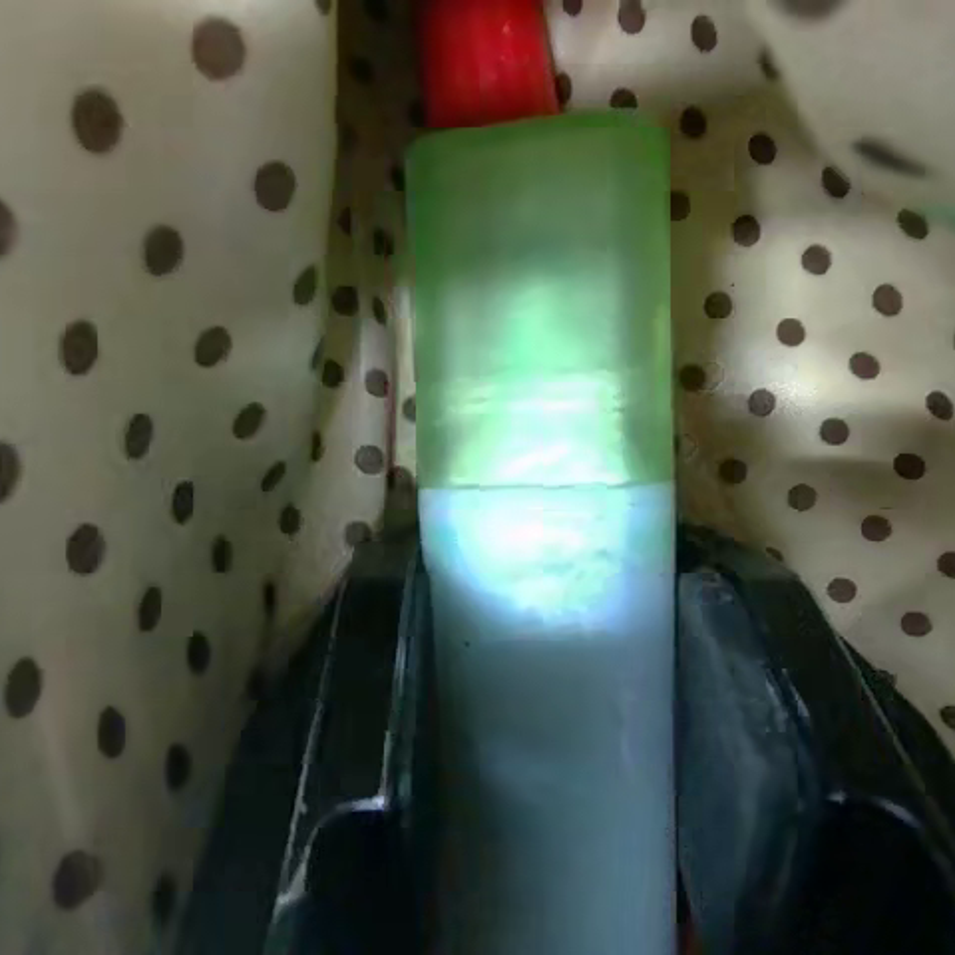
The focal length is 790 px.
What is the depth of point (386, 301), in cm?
9.6
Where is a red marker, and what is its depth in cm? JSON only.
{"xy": [484, 58], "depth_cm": 8.3}
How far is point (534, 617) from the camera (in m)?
0.081
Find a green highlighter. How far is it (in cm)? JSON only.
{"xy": [540, 400], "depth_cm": 8.0}
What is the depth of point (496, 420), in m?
0.081
